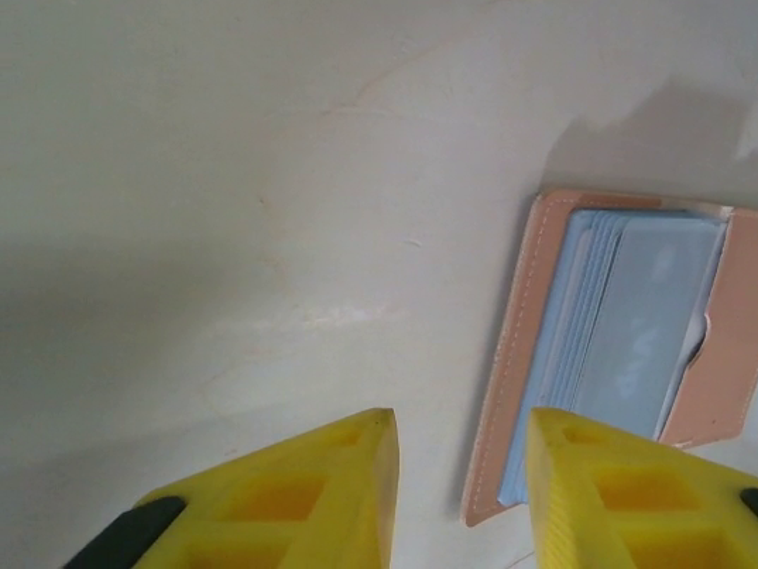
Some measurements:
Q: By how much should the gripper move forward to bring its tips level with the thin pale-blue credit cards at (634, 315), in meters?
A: About 0.073 m.
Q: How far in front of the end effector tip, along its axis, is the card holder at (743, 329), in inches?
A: About 4.7 in.
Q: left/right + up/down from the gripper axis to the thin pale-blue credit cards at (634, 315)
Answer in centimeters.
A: Right 5.4 cm; down 2.5 cm.
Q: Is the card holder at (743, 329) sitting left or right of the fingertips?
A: Right.
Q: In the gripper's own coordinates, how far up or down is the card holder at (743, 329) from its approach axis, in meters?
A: Down 0.064 m.
